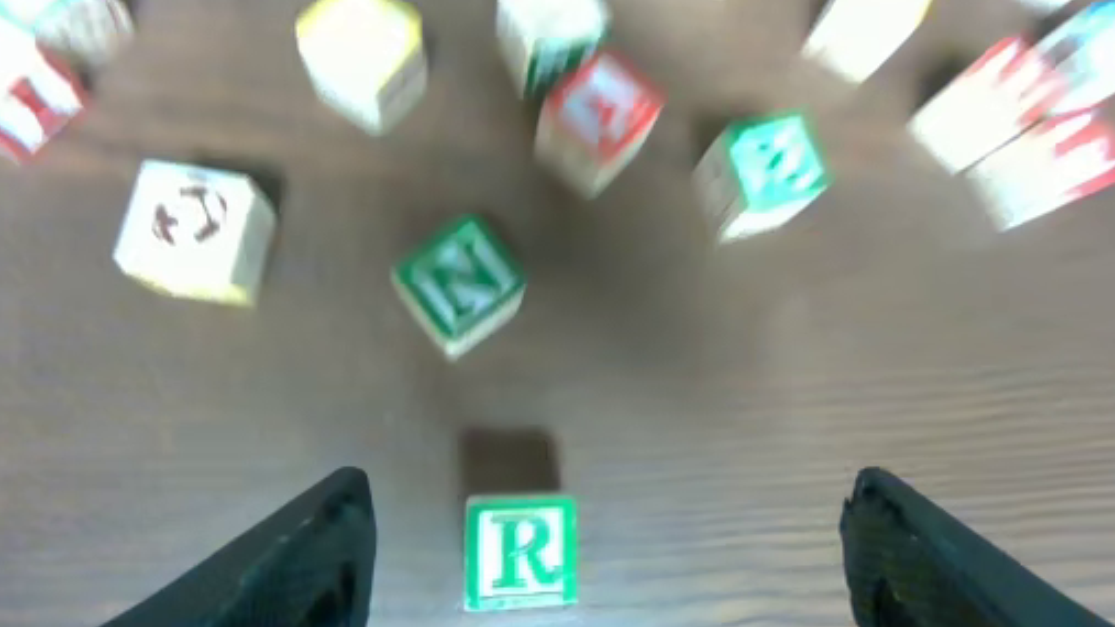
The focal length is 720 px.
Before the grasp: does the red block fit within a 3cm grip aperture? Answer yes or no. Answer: No.
